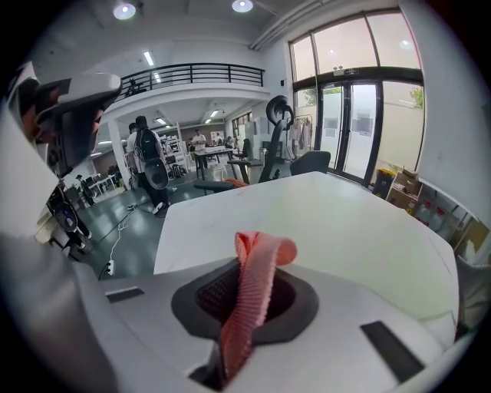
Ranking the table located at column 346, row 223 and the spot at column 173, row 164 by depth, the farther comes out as the spot at column 173, row 164.
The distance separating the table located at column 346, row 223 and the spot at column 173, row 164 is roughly 4.19 m.
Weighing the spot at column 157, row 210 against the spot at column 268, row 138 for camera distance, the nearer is the spot at column 157, row 210.
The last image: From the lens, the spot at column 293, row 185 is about 0.43 m away.
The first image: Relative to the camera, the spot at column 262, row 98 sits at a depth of 3.47 m.
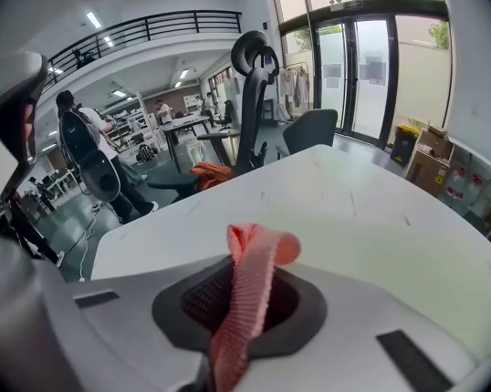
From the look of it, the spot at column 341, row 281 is 0.14 m from the camera.
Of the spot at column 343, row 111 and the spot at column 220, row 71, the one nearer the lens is the spot at column 343, row 111.
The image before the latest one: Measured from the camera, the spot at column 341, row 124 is 2.09 m away.
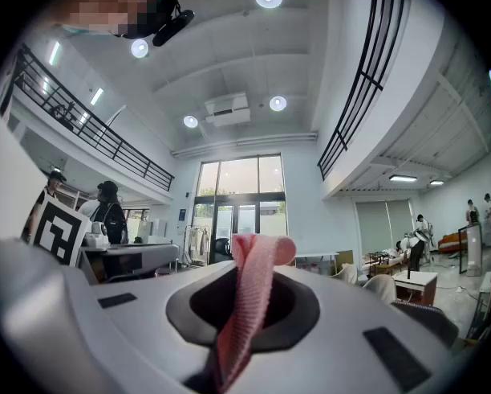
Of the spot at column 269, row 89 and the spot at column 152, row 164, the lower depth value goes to the spot at column 269, row 89.
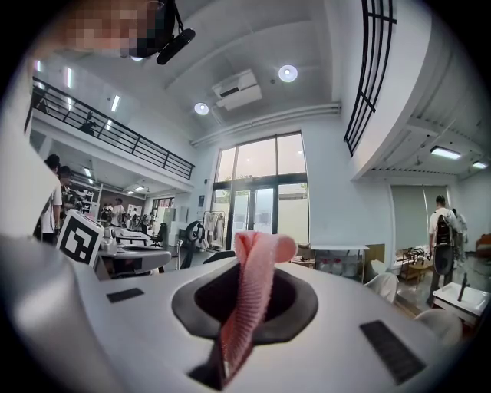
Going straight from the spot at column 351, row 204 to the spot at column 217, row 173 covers 4.81 m.
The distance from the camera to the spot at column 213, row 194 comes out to 4.62 m.
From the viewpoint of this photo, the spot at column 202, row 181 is 4.67 m away.
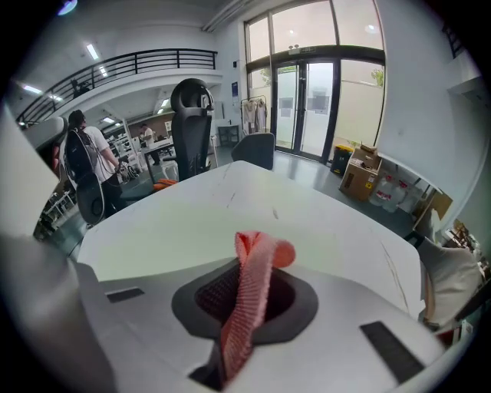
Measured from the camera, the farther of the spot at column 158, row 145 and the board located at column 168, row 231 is the spot at column 158, row 145.
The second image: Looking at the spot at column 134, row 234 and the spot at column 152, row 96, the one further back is the spot at column 152, row 96.
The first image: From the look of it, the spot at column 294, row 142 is 3.56 m from the camera.
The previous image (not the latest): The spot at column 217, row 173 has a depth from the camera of 4.81 m.
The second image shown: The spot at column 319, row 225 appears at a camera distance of 0.20 m.
